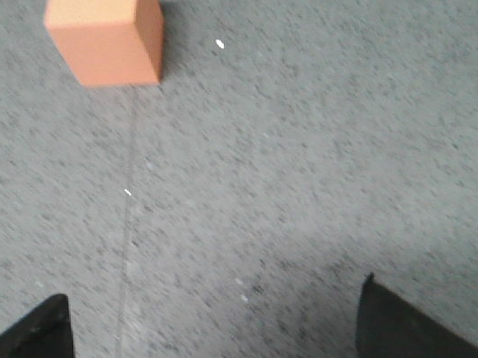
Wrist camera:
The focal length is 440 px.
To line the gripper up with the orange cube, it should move 69 mm left and 69 mm up.
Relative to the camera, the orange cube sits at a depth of 287 mm.
